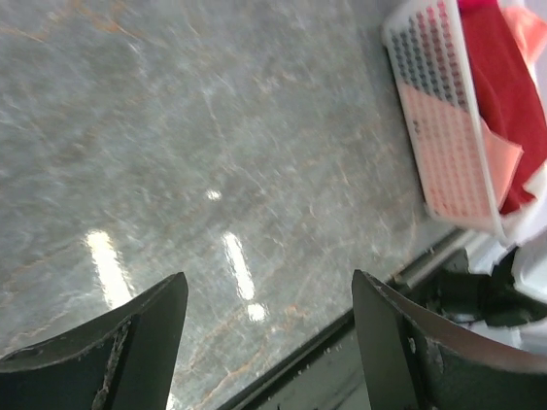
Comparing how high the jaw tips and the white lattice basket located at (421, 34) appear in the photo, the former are lower.
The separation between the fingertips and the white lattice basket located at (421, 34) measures 42 centimeters.
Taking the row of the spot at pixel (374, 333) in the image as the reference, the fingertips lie above it.
